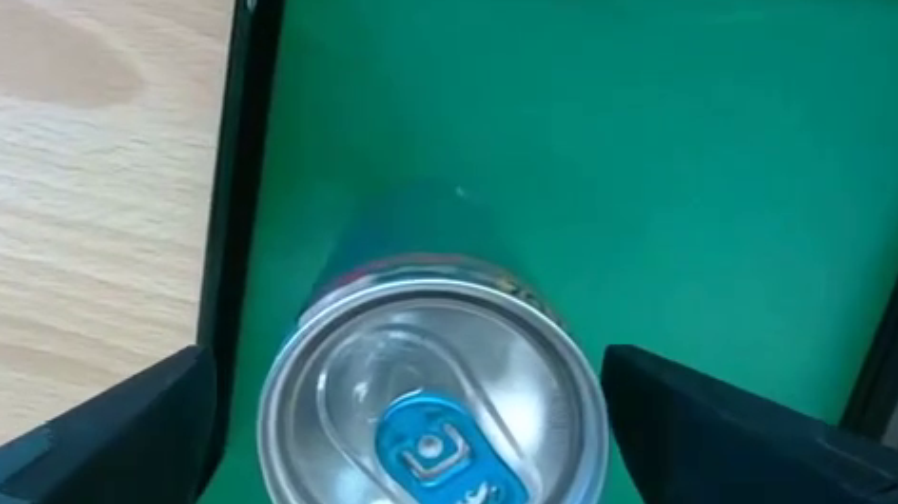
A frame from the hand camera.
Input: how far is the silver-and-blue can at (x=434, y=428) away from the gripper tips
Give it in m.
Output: 0.022
